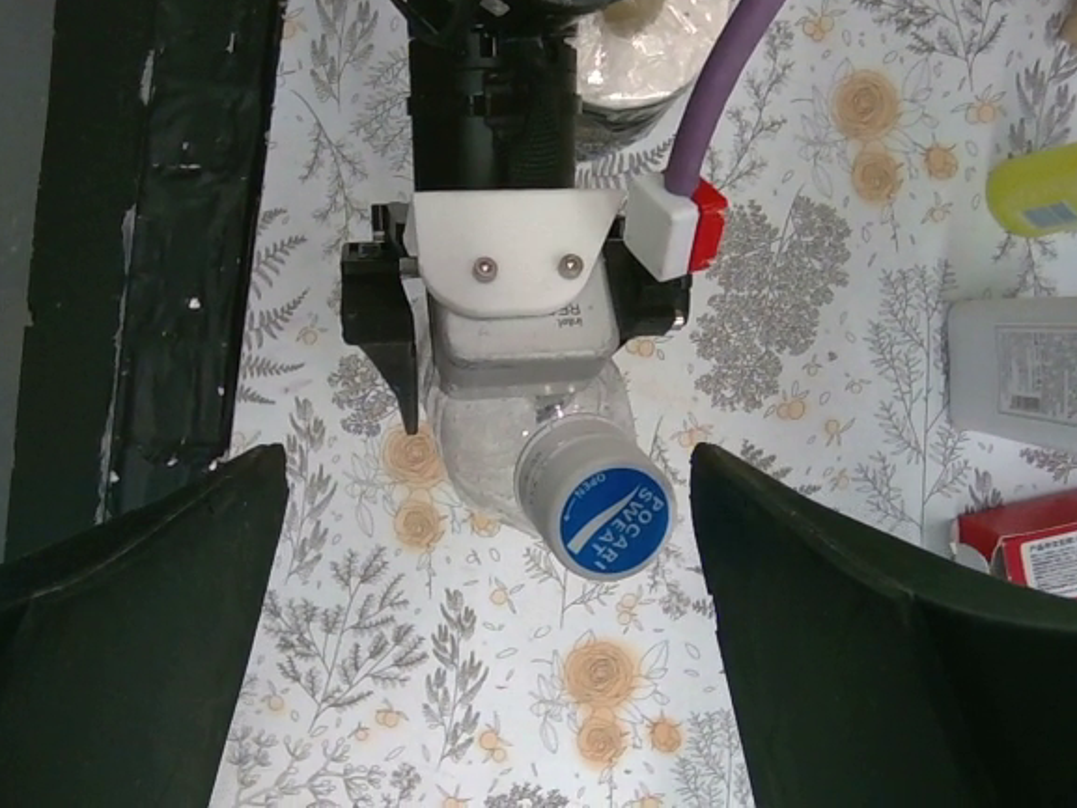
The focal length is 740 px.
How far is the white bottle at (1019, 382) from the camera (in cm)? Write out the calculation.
Actual span ≈ 7.2 cm
Endpoints: (1019, 299), (1019, 439)
Span in pixels = 439 − 299 = 140 px
Depth = focal length × actual span ÷ span in pixels = 740 × 7.2 ÷ 140 = 38.1 cm
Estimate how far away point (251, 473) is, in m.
0.13
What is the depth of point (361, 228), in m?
0.42
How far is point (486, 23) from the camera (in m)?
0.20
